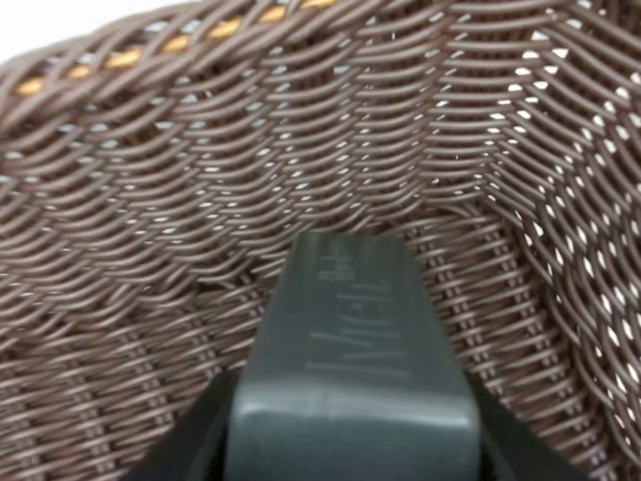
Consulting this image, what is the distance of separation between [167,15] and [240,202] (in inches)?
2.53

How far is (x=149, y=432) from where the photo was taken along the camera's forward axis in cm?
19.4

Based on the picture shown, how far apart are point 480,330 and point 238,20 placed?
0.123m

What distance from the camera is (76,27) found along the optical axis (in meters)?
0.231

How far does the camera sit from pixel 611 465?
0.608ft

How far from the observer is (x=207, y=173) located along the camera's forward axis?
6.65 inches

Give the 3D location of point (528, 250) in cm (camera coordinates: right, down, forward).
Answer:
(6.9, 0.5, 20.3)

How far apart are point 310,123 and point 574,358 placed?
0.112 meters

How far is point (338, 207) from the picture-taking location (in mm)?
198

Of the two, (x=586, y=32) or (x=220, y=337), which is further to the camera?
(x=220, y=337)

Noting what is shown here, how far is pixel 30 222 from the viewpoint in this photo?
16.6 cm

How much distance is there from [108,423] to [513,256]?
5.59 inches

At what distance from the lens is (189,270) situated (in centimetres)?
20.1

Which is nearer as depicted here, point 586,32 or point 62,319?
point 586,32

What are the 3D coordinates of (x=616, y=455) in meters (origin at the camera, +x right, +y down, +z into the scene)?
(0.090, 0.066, 0.186)

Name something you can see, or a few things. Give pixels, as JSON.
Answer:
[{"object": "dark green plastic bottle", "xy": [351, 381]}]

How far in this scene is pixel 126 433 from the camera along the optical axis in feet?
0.635
